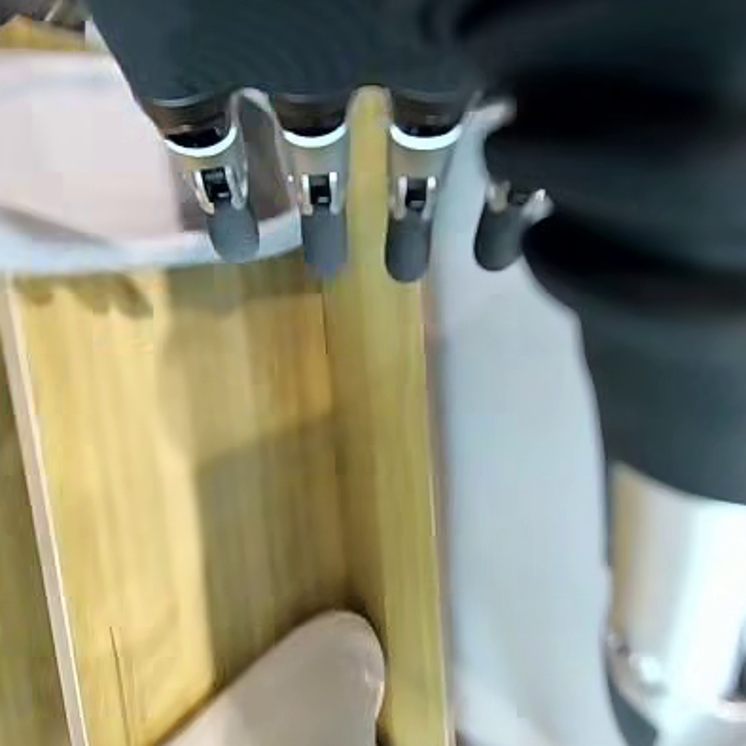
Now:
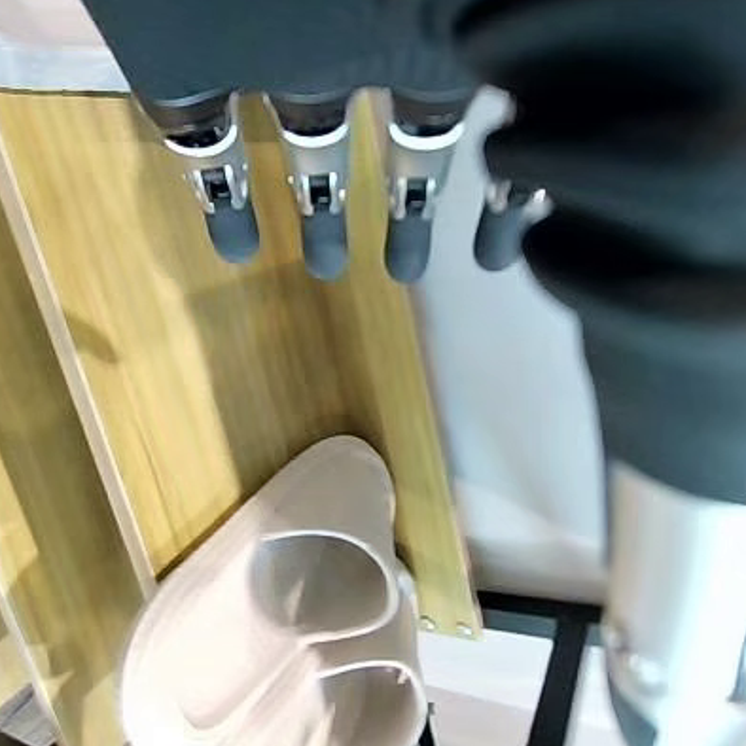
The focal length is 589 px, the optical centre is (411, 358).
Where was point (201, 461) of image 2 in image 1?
[175, 651]
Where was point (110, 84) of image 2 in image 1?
[153, 255]
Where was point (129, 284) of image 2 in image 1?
[133, 459]
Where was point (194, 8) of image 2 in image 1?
on the gripper
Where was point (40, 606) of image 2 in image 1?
out of view
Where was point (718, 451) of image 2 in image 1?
on the gripper
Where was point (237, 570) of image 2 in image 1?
out of view
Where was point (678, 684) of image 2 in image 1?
on the gripper
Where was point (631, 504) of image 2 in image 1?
on the gripper
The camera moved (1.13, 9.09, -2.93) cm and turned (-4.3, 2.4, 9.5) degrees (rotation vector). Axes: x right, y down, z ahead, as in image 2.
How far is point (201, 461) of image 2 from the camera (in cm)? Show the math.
Same point in image 1: (175, 651)
Lens distortion: small
With the camera's turn undone = (175, 651) rotated by (4.3, -2.4, -9.5) degrees = (202, 638)
Shift in y = 638 − 461 = 177 px
Pixels from centre = 638 − 358 = 280 px
Depth = (focal length × move down − pixels from centre × move ahead) ÷ shift = (589 × 9.09 − 280 × (-2.93)) ÷ 177 = (5354.01 − (-820.4)) ÷ 177 = 6174.41 ÷ 177 = 34.9 cm
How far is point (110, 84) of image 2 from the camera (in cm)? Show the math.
Same point in image 1: (153, 255)
Lens distortion: small
With the camera's turn undone = (153, 255) rotated by (4.3, -2.4, -9.5) degrees = (102, 254)
Shift in y = 254 − 84 = 170 px
Pixels from centre = 254 − 358 = -104 px
Depth = (focal length × move down − pixels from centre × move ahead) ÷ shift = (589 × 9.09 − (-104) × (-2.93)) ÷ 170 = (5354.01 − 304.72) ÷ 170 = 5049.29 ÷ 170 = 29.7 cm
